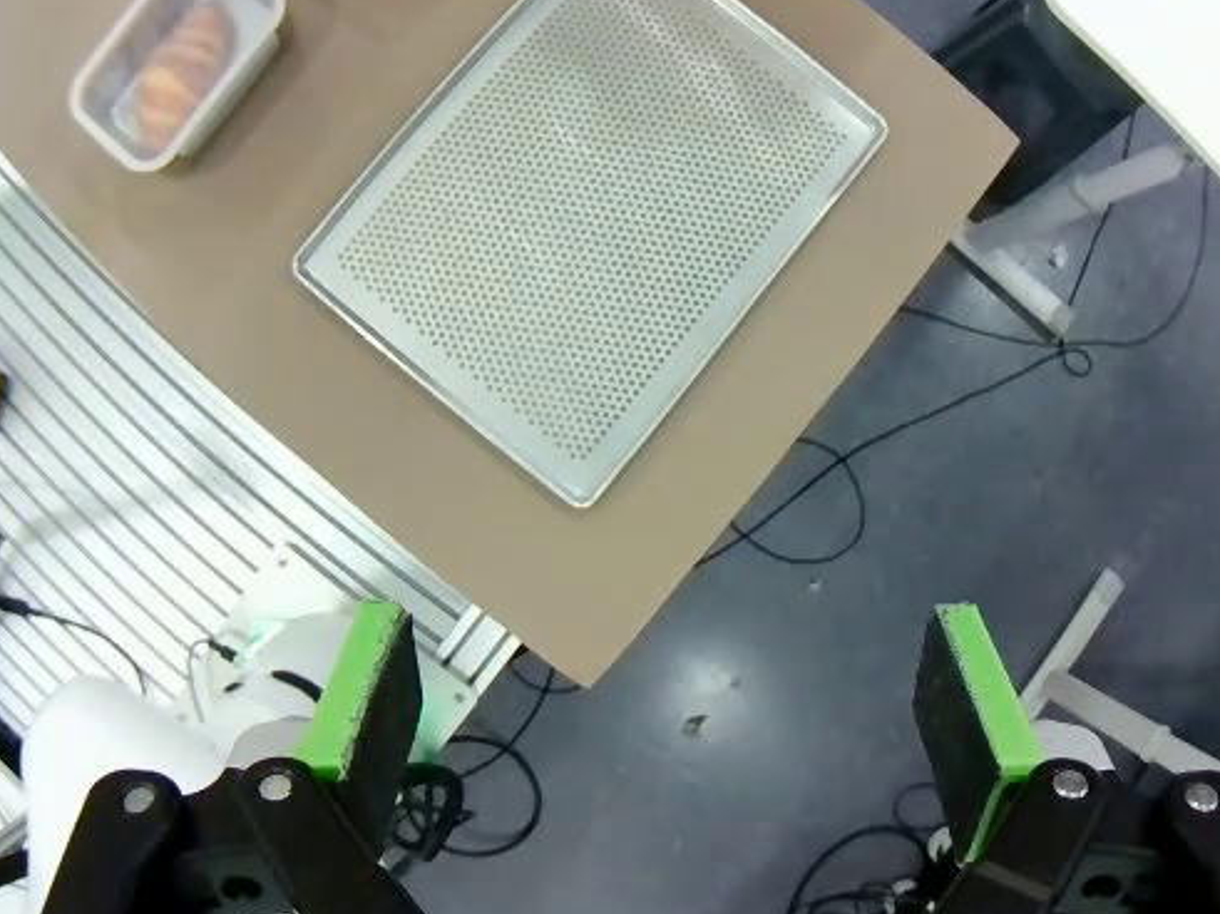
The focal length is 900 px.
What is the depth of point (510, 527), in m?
0.690
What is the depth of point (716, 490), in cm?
70.7
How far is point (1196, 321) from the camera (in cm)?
171.2
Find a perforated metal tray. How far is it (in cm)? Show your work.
Pixel: (567, 227)
Edge pixels: (434, 391), (748, 10)
Size in the image = sqrt((748 - 434)^2 + (391 - 10)^2) = 494 px
Real size: about 40.8 cm
Distance from the camera = focal length * real size / size in the image = 900 * 40.8 / 494 = 74.3 cm
